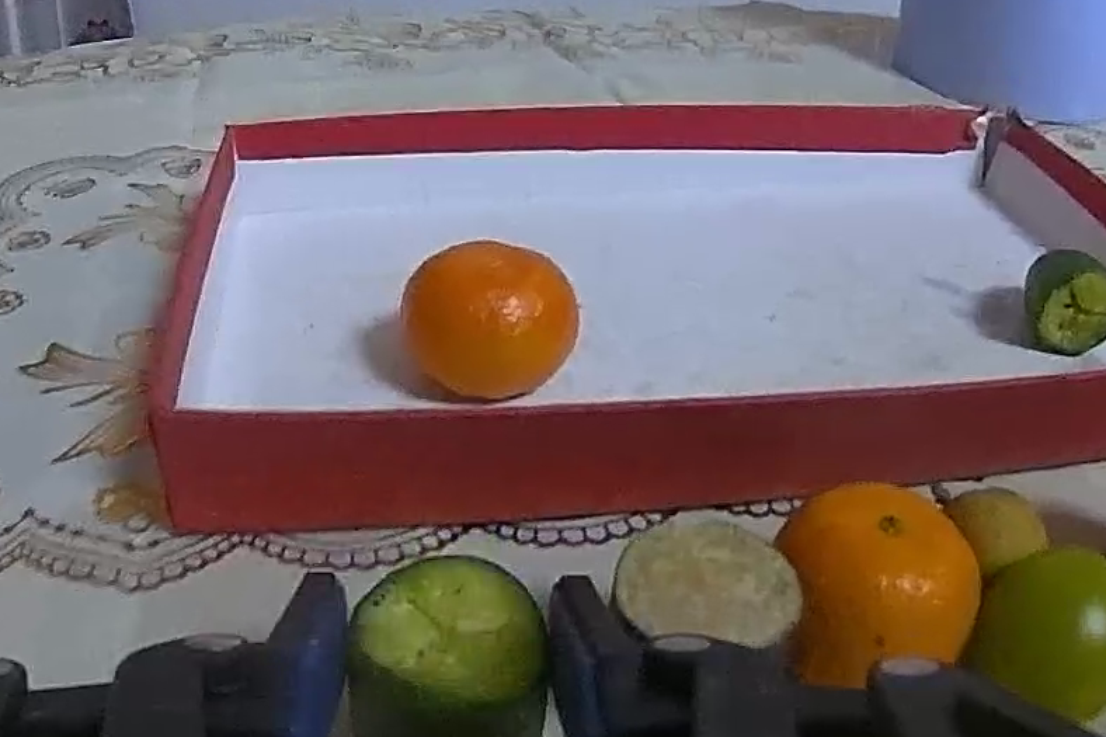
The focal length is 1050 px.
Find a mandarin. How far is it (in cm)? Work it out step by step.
Location: (491, 317)
Endpoints: (400, 321), (578, 321)
Apparent size = 578 - 400 = 178 px
Real size ~ 4.6 cm
Distance from the camera = focal length * real size / apparent size = 1050 * 4.6 / 178 = 27.1 cm
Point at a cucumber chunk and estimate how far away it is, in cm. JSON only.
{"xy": [449, 682], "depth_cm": 14.0}
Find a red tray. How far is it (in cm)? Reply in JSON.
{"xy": [709, 444], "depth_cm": 22.7}
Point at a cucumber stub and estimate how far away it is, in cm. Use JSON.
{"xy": [1074, 301], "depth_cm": 28.8}
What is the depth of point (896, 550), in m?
0.180
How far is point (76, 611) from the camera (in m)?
0.210
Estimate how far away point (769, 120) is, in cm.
39.3
